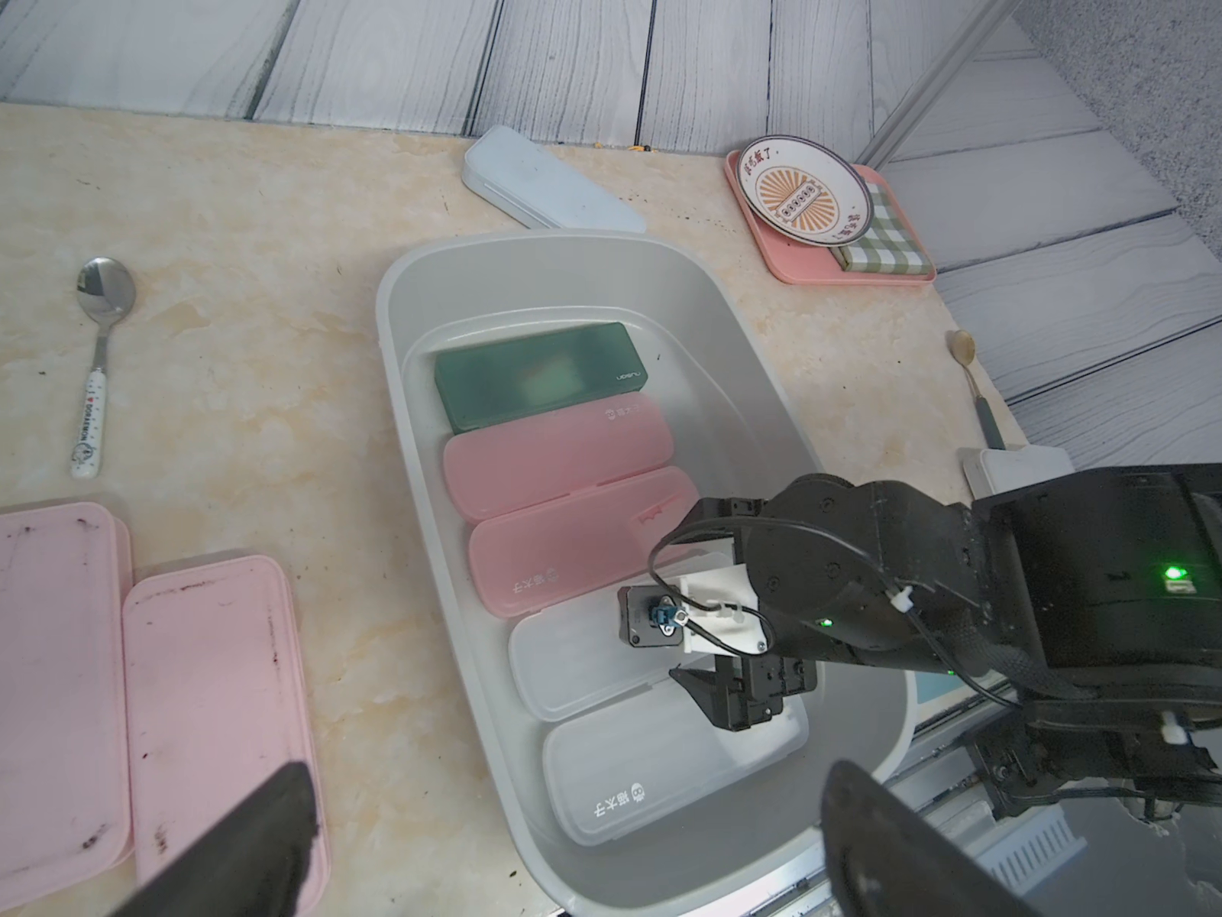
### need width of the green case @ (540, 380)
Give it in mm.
72 mm

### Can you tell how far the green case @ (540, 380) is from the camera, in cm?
45.2 cm

